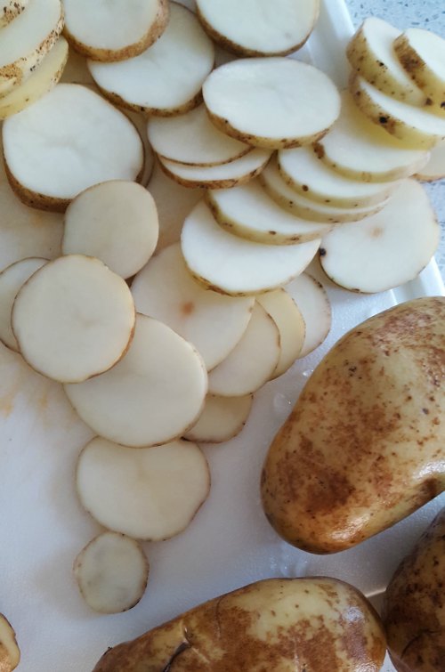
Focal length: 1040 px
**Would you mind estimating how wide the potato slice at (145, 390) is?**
Around 2.2 inches.

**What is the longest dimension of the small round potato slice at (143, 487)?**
Around 2.3 inches.

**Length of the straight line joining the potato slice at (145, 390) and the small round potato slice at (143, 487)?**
Around 1.7 inches.

